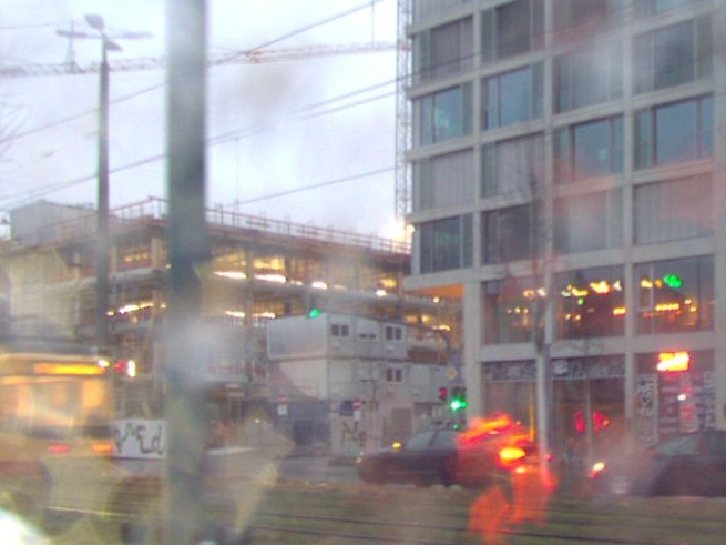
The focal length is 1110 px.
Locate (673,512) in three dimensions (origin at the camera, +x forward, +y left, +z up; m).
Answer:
(15.85, -4.63, -3.45)

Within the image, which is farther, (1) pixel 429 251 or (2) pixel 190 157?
(1) pixel 429 251

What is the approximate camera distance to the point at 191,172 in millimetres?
9147

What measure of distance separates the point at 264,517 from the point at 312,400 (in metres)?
55.9

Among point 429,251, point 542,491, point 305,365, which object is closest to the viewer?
point 542,491

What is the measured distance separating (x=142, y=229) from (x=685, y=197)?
46732 millimetres

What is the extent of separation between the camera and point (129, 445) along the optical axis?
2506 cm

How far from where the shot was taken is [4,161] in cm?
1375

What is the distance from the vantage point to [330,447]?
5818cm

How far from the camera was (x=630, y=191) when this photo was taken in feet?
151

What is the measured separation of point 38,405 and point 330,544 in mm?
19530

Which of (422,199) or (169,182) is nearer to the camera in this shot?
(169,182)

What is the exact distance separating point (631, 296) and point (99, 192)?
22831 mm

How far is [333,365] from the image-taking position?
71.4 metres

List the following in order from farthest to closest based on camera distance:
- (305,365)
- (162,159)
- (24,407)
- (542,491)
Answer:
(305,365) → (24,407) → (542,491) → (162,159)

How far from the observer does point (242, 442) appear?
219ft

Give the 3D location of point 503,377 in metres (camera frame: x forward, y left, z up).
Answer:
(50.35, -6.53, -4.70)

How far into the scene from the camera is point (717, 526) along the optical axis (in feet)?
43.4

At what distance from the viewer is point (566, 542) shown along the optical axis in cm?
1158

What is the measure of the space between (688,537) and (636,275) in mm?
34585

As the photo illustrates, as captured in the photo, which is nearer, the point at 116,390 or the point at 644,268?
the point at 116,390

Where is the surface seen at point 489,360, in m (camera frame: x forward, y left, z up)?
(50.79, -5.94, -3.95)

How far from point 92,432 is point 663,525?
1477 centimetres
